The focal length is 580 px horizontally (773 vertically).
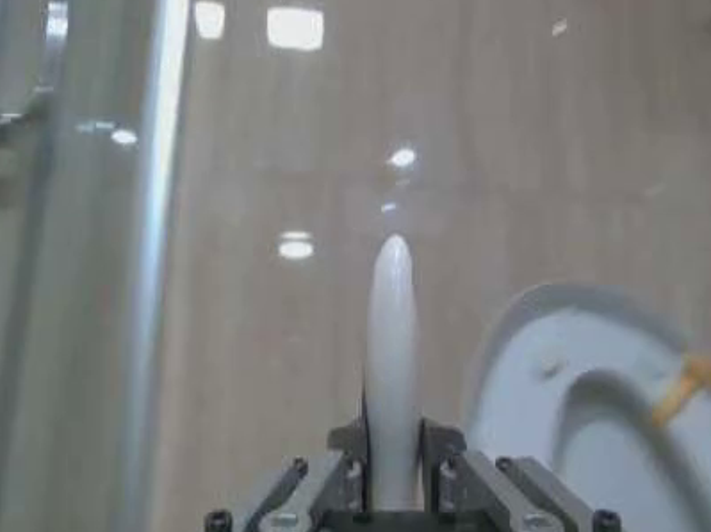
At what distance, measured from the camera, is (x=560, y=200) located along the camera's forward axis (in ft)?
3.459

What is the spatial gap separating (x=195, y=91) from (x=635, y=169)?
2.698 feet

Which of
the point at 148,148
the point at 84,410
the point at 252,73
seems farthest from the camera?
the point at 252,73

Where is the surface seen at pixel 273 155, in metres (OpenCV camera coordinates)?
(-0.148, -0.148, 1.038)

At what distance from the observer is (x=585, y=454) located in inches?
26.44

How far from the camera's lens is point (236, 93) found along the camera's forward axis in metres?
1.059

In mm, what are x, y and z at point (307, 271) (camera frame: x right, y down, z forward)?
(-84, 7, 997)

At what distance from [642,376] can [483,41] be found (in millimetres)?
615

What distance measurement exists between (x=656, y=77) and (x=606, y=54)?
0.346ft

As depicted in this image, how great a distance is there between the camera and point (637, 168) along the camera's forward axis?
3.545ft

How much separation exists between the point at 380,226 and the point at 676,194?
571 millimetres

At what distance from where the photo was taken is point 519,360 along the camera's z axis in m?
0.699

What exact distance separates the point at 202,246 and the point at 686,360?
738mm

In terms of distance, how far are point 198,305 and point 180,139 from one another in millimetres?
213

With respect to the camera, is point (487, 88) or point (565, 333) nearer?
point (565, 333)

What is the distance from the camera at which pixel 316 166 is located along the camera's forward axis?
103.8 cm

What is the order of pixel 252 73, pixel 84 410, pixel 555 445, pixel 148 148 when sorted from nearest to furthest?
pixel 555 445, pixel 84 410, pixel 148 148, pixel 252 73

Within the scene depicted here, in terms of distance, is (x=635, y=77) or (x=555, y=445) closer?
(x=555, y=445)

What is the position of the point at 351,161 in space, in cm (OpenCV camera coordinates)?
(-0.8, -14.2, 104.4)

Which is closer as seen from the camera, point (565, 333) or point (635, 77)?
point (565, 333)

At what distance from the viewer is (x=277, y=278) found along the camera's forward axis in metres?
0.991

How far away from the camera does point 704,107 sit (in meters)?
1.123

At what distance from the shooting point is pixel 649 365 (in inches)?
27.22
